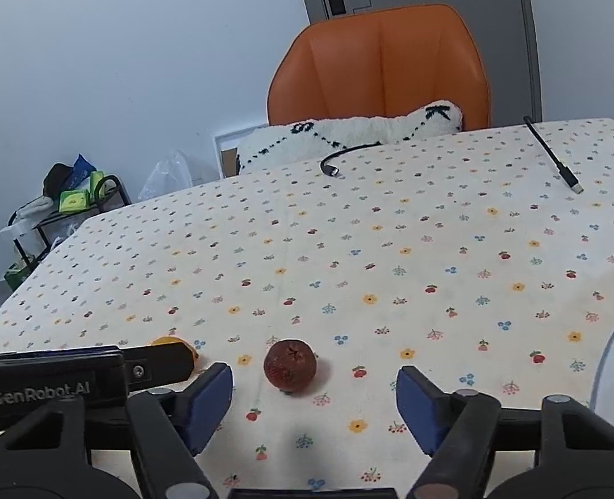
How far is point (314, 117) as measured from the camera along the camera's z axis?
0.879 metres

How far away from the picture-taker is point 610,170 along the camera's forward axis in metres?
0.311

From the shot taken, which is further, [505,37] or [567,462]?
[505,37]

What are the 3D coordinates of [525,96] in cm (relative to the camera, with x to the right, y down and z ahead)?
(90.1, -64.6, 151.4)

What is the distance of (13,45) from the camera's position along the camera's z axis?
1.449m

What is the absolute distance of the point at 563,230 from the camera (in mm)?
255

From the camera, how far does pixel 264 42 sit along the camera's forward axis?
4.895 feet

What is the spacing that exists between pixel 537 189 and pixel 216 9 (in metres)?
1.516

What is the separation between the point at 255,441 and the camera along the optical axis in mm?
180

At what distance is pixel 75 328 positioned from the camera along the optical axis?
0.300 m

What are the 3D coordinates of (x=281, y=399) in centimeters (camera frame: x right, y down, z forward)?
(-1.3, 7.3, 19.8)

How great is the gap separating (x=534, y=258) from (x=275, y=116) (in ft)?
2.419

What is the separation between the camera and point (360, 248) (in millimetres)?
299

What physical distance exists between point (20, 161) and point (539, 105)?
242.8 cm

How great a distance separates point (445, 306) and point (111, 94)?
5.878 ft

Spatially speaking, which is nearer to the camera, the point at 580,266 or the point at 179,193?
the point at 580,266

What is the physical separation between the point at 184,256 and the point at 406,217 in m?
0.188

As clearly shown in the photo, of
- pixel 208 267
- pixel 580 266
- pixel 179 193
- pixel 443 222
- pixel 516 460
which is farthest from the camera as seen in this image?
pixel 179 193

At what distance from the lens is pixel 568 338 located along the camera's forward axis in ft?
0.591

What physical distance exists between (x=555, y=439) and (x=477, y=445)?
0.052ft

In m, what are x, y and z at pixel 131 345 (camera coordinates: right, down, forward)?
(-0.119, 0.064, 0.265)

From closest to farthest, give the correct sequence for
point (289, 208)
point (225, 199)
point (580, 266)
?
point (580, 266)
point (289, 208)
point (225, 199)
